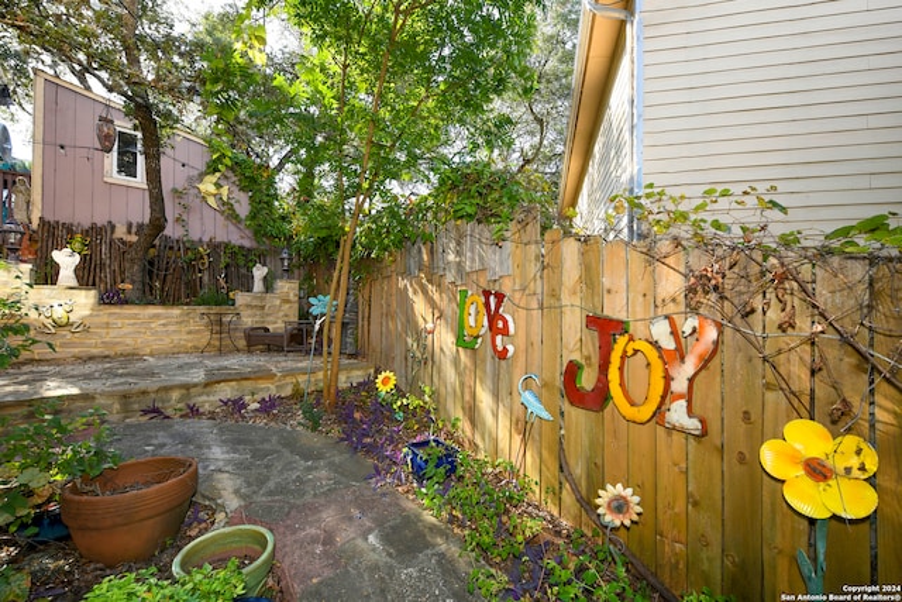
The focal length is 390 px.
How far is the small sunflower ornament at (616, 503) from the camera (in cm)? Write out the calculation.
Edge pixels: (596, 510), (643, 510)
Physical size: about 21.9 cm
Apparent size = 643 - 596 = 47 px
Distance = focal length * physical size / apparent size = 390 * 21.9 / 47 = 181.7 cm
